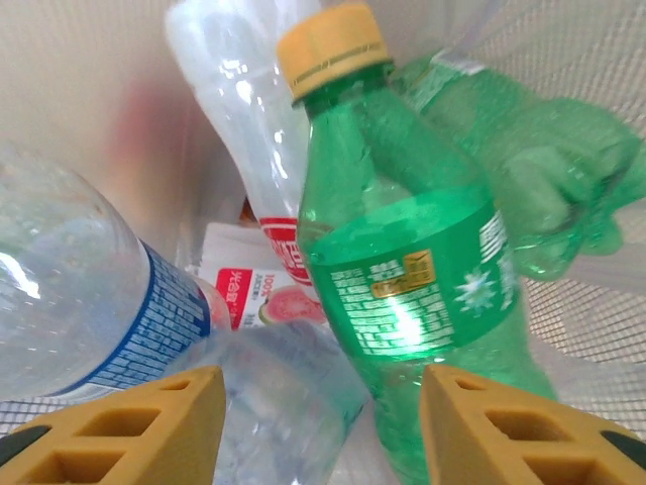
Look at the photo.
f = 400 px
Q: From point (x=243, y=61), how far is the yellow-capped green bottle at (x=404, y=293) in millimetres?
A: 94 mm
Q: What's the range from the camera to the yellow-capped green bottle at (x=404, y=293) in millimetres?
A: 104 mm
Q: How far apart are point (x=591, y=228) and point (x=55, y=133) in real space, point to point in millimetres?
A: 353 mm
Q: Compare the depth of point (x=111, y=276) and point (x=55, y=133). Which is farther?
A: point (x=55, y=133)
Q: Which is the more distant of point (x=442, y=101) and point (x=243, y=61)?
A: point (x=442, y=101)
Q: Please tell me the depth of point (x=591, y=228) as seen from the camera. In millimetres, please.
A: 131 mm
